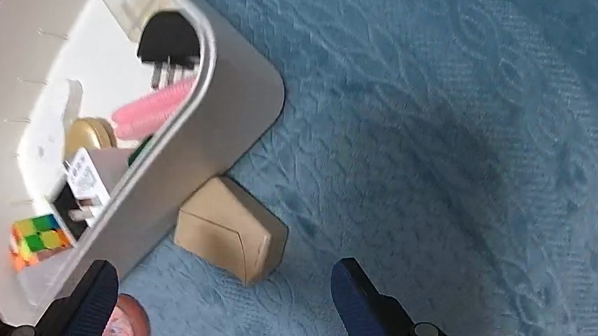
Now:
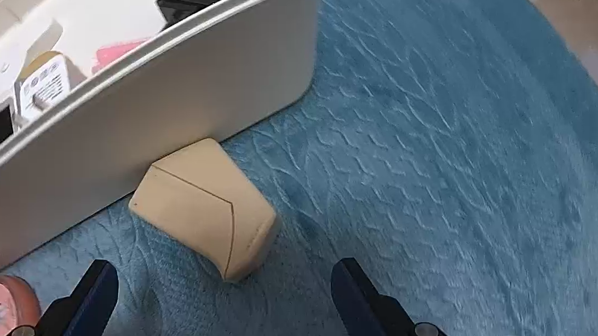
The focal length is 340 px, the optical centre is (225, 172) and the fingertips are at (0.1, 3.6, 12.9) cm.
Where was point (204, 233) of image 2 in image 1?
[225, 257]
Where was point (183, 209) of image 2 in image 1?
[208, 241]
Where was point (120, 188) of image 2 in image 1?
[167, 223]
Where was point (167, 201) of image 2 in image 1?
[196, 237]
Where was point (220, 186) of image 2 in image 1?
[228, 219]
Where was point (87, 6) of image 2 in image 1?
[91, 58]
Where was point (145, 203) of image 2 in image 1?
[183, 240]
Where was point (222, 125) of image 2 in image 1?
[222, 163]
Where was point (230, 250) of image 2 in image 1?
[245, 268]
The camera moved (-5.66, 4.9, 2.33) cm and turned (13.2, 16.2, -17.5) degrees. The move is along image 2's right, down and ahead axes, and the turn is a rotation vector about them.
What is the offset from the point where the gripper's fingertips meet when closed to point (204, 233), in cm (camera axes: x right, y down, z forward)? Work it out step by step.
Same point in image 1: (225, 257)
Lens distortion: small
With the camera's turn undone = (225, 257) rotated by (-13.2, -16.2, 17.5) degrees = (79, 333)
Parallax in x = 79 - 204 = -125 px
Pixels from centre = 79 - 225 = -146 px
Depth = (focal length * move right - pixels from centre * move ahead) / parallax = (340 * (-5.66) - (-146) * 2.33) / (-125) = (-1924.4 - (-340.18)) / (-125) = -1584.22 / (-125) = 12.7 cm
Right of the camera = (x - centre x) * depth / focal length = (204 - 225) * 12.7 / 340 = -0.8 cm
Down from the camera = (y - centre y) * depth / focal length = (233 - 172) * 12.7 / 340 = 2.3 cm
Offset = (right, down, depth) - fingertips = (-0.8, 2.3, 12.7) - (0.1, 3.6, 12.9) = (-0.9, -1.3, -0.2) cm
If I closed now, would that point be between the fingertips? maybe
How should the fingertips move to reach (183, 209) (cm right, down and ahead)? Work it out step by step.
Same point in image 1: (208, 241)
Lens distortion: small
With the camera's turn undone = (208, 241) rotated by (-13.2, -16.2, 17.5) degrees = (66, 309)
Parallax in x = 66 - 183 = -117 px
Pixels from centre = 66 - 225 = -159 px
Depth = (focal length * move right - pixels from centre * move ahead) / parallax = (340 * (-5.66) - (-159) * 2.33) / (-117) = (-1924.4 - (-370.47)) / (-117) = -1553.93 / (-117) = 13.3 cm
Right of the camera = (x - centre x) * depth / focal length = (183 - 225) * 13.3 / 340 = -1.6 cm
Down from the camera = (y - centre y) * depth / focal length = (209 - 172) * 13.3 / 340 = 1.4 cm
Offset = (right, down, depth) - fingertips = (-1.6, 1.4, 13.3) - (0.1, 3.6, 12.9) = (-1.7, -2.2, 0.4) cm
If I closed now, would that point be between the fingertips? no
